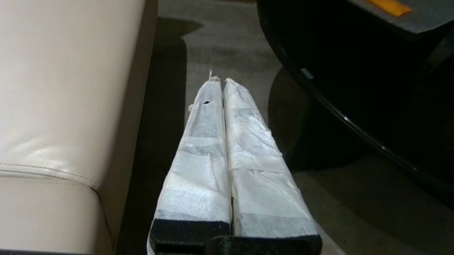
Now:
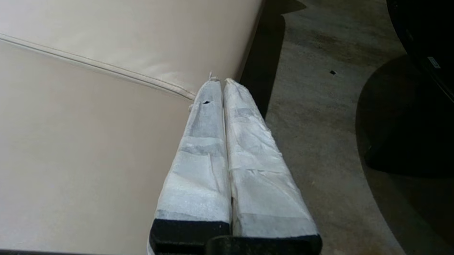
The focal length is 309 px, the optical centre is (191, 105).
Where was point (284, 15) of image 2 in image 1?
[184, 38]
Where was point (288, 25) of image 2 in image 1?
[189, 47]
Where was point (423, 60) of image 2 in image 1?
[298, 73]
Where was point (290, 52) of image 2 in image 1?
[195, 73]
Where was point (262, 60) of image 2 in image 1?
[170, 87]
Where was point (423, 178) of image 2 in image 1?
[337, 166]
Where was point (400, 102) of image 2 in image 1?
[304, 98]
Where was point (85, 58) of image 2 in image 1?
out of view
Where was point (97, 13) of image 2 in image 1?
out of view
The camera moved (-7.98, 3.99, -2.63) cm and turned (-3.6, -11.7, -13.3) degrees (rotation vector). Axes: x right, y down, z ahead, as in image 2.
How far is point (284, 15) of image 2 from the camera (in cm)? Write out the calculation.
Same point in image 1: (184, 38)
Lens distortion: small
Without the rotation = (184, 38) rotated by (3.6, 11.7, 13.3) degrees = (266, 23)
Disparity in x = 266 − 284 = -18 px
Pixels from centre = 266 − 191 = 75 px
Depth = (focal length × move right − pixels from centre × move ahead) ÷ disparity = (309 × (-7.98) − 75 × (-2.63)) ÷ (-18) = (-2465.82 − (-197.25)) ÷ (-18) = -2268.57 ÷ (-18) = 126.0 cm
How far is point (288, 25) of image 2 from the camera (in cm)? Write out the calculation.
Same point in image 1: (189, 47)
Lens distortion: small
Without the rotation = (189, 47) rotated by (3.6, 11.7, 13.3) degrees = (269, 34)
Disparity in x = 269 − 288 = -19 px
Pixels from centre = 269 − 191 = 78 px
Depth = (focal length × move right − pixels from centre × move ahead) ÷ disparity = (309 × (-7.98) − 78 × (-2.63)) ÷ (-19) = (-2465.82 − (-205.14)) ÷ (-19) = -2260.68 ÷ (-19) = 119.0 cm
